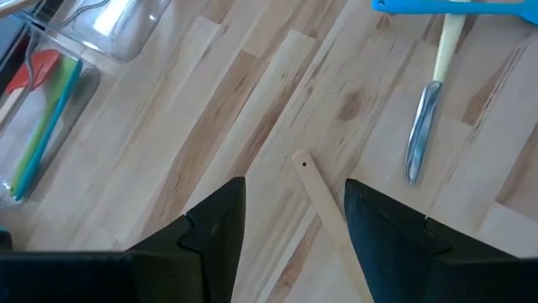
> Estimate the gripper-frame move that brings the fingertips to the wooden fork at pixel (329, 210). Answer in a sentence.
It's 2.2 inches to the right, 4.5 inches down and 6.5 inches forward in the gripper's frame.
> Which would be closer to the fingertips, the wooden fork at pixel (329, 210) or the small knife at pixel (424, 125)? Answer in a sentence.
The jaws are nearer to one of the wooden fork at pixel (329, 210) and the small knife at pixel (424, 125), namely the wooden fork.
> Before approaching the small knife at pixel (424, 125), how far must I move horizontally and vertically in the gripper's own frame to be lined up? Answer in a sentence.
It's 5.9 inches to the right and 1.2 inches down in the gripper's frame.
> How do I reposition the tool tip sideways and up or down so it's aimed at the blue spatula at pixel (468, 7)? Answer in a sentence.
Lining the jaws up with the blue spatula at pixel (468, 7) requires a translation of 7.5 inches to the right and 3.3 inches up.
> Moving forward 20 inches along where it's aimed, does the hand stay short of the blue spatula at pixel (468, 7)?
no
